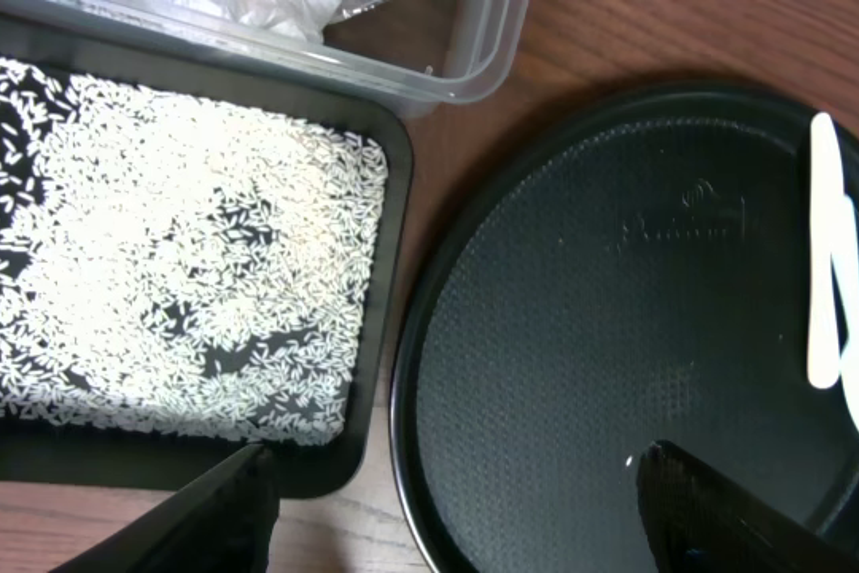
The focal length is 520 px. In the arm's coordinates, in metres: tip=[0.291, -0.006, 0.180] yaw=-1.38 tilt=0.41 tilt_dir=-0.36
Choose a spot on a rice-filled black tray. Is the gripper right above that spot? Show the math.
Rice-filled black tray: at (5, 446)
Spot straight below the gripper: (383, 312)
Error right in the image ≈ -0.175 m
Error up in the image ≈ -0.058 m
Image right, in the arm's axes = (cos(yaw), sin(yaw)) = (cos(-1.38), sin(-1.38)) = (0.190, -0.982)
Image up, in the arm's axes = (-sin(yaw), cos(yaw)) = (0.982, 0.190)
Move = error right × image right + error up × image up = -0.175 × (0.190, -0.982) + (-0.058) × (0.982, 0.190) = (-0.090, 0.161) m
Target = tip + move = (0.291, -0.006) + (-0.090, 0.161) = (0.201, 0.155) m
Distance to move = √((-0.090)² + 0.161²) = 0.184 m
Lined up (within 0.02 m)? 0.184 ≥ 0.02, so no
